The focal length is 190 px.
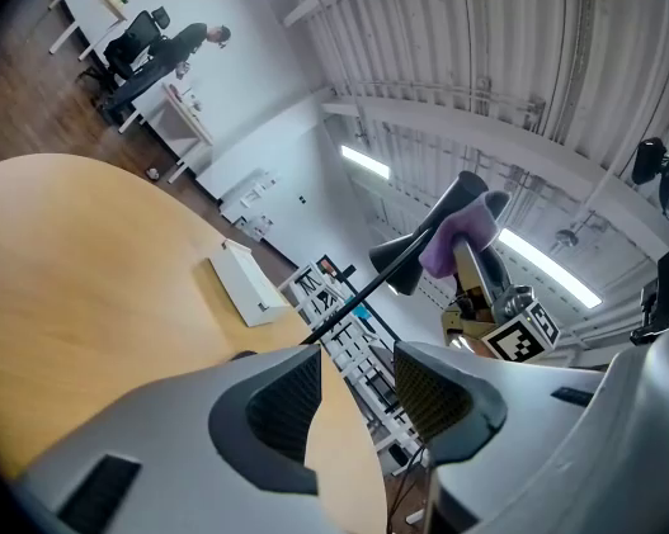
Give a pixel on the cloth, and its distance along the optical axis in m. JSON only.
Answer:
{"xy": [460, 228], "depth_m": 0.200}

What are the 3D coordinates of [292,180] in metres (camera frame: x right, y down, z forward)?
(-0.892, -1.738, 3.660)

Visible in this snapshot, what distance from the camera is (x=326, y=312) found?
2556 millimetres

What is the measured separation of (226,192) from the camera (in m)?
3.06

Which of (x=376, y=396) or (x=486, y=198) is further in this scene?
(x=376, y=396)

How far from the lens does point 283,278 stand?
156.50 inches

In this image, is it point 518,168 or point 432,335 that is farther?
point 432,335

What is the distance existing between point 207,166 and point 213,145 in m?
0.38

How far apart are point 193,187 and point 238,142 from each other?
1.01 meters

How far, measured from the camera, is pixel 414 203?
321.2 cm

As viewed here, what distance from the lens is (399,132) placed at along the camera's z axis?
7.420 feet

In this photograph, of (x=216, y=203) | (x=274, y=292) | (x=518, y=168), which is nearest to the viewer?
(x=274, y=292)

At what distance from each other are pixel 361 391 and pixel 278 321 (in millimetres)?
2357

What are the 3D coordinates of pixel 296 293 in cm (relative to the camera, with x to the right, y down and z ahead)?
(-70.3, 49.5, 355.9)

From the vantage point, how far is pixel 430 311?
416.6 centimetres

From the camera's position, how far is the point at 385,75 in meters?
1.62

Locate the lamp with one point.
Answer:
(404, 255)

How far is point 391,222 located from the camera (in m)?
4.67

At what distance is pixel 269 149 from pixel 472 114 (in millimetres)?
3061
